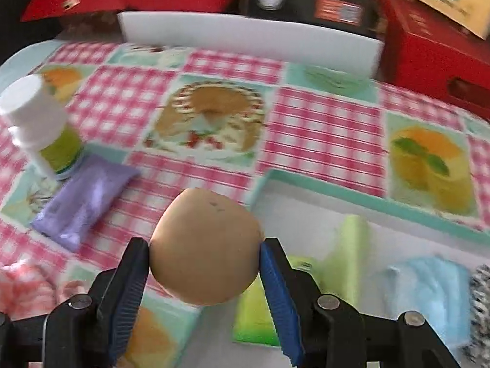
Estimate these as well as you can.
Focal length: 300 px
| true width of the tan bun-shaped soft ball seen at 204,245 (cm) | 4.5 |
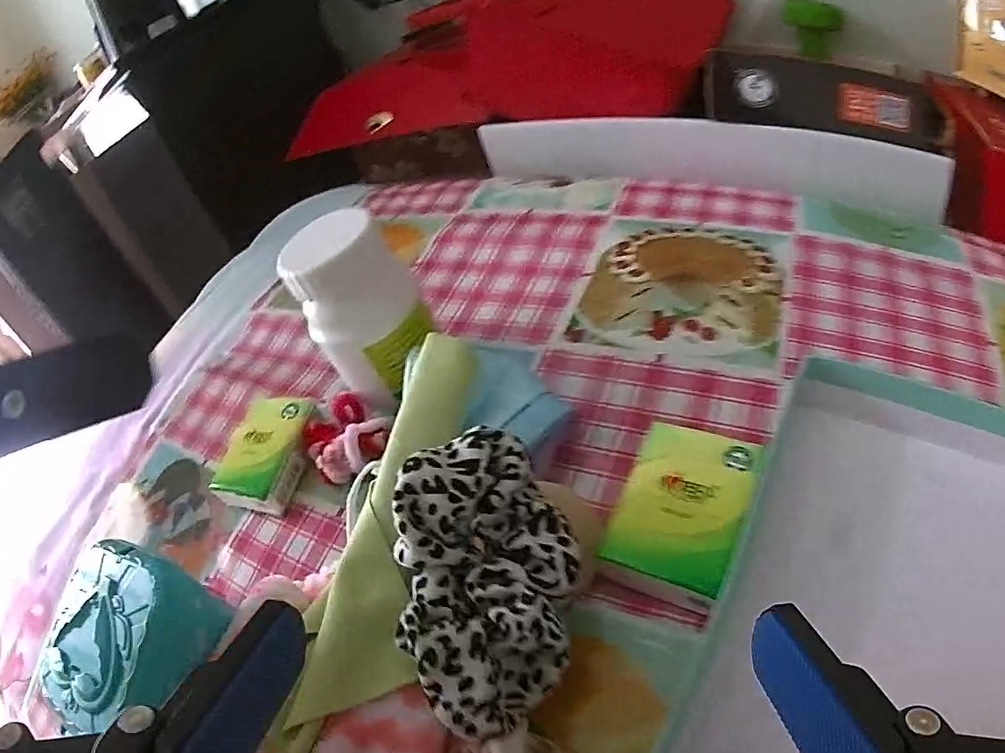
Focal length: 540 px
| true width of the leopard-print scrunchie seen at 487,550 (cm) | 5.1 |
